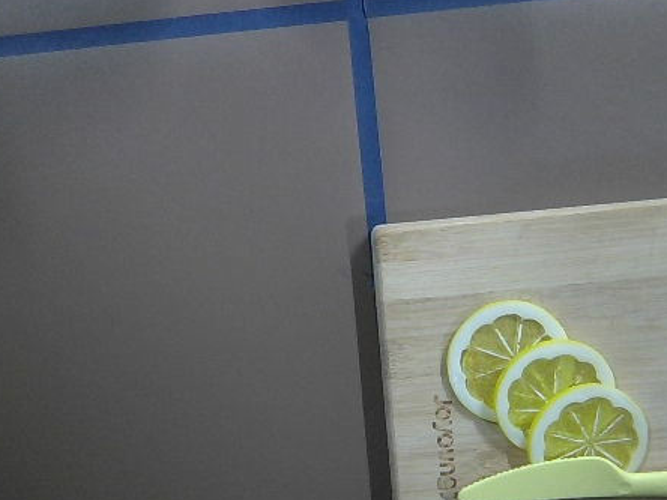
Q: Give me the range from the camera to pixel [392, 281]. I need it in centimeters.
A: about 34.2 centimetres
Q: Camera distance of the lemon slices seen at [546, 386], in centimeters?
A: about 33.9 centimetres
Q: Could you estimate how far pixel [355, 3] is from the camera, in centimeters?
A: about 34.6 centimetres
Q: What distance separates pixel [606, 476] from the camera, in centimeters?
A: about 34.4 centimetres
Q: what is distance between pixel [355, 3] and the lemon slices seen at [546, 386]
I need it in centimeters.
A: about 20.9 centimetres
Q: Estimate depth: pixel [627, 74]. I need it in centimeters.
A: about 35.1 centimetres
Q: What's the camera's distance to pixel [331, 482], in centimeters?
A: about 36.2 centimetres
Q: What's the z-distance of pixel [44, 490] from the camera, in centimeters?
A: about 35.9 centimetres
